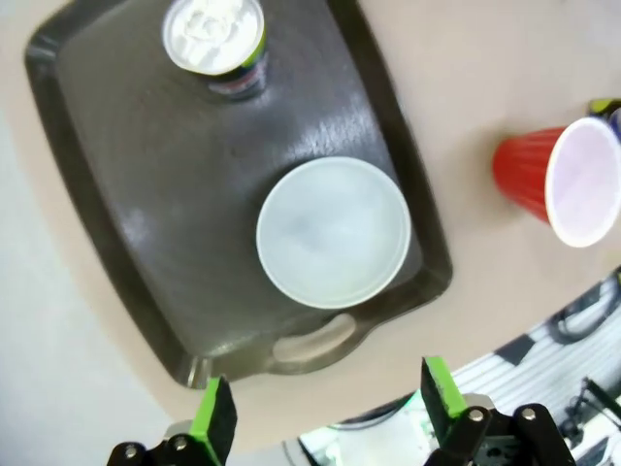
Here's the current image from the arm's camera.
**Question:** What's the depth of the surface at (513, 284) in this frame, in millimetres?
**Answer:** 371mm

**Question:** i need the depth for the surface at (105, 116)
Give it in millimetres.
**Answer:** 250mm

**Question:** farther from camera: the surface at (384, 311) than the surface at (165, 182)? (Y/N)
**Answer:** Y

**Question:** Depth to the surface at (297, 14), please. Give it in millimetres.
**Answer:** 244mm

